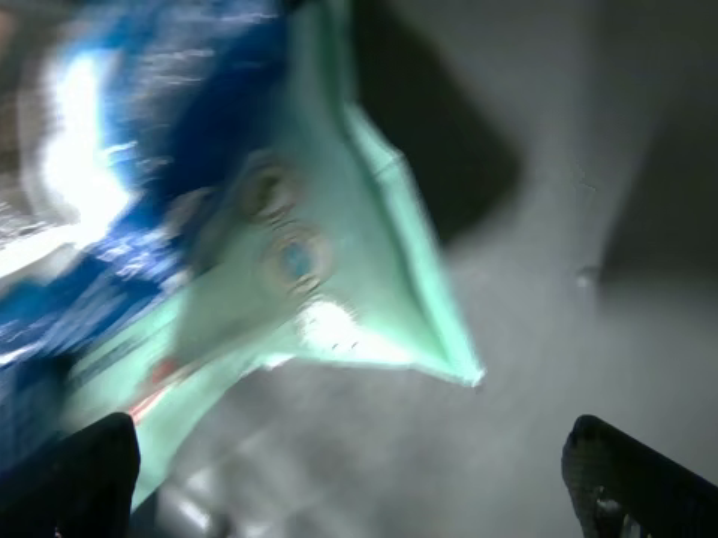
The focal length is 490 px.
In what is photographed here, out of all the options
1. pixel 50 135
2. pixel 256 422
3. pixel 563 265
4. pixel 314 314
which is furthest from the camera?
pixel 256 422

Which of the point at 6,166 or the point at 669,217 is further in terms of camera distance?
the point at 669,217

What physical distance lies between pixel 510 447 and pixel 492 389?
20mm

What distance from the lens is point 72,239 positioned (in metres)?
0.085

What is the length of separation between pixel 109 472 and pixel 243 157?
2.41 inches

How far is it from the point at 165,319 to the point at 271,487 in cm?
9.7

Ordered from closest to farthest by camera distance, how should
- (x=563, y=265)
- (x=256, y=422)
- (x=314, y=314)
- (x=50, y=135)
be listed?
1. (x=50, y=135)
2. (x=314, y=314)
3. (x=563, y=265)
4. (x=256, y=422)

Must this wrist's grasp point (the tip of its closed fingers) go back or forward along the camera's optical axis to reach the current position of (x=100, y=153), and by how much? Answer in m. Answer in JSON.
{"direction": "back", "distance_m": 0.023}

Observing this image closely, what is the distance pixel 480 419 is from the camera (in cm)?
14.1

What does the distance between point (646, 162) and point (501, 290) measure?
4.3cm

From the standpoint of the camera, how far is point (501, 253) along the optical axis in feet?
0.401

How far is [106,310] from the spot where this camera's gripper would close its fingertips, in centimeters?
5.4

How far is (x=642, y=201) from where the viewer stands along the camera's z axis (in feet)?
0.364

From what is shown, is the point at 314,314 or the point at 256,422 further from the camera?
the point at 256,422

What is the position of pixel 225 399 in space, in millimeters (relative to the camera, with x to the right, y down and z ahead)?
(-44, 43, 159)

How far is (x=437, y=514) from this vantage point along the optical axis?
158mm

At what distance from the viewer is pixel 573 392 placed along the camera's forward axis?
13.2cm

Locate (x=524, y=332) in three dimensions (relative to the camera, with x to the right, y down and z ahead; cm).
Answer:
(4.3, 1.7, 12.9)

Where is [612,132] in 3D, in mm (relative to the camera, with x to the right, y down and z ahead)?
(55, -30, 107)

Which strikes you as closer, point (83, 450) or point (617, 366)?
point (83, 450)

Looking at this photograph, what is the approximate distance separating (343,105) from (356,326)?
0.043 m

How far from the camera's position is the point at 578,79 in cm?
10.4

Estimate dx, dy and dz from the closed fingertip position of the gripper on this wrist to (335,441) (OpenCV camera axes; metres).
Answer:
(-0.004, 0.022, 0.061)

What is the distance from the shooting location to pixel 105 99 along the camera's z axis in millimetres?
69

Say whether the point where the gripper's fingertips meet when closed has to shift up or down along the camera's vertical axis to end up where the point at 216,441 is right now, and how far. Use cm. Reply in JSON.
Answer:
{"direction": "down", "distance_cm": 2.6}

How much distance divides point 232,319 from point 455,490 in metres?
0.099

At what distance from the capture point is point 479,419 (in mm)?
142
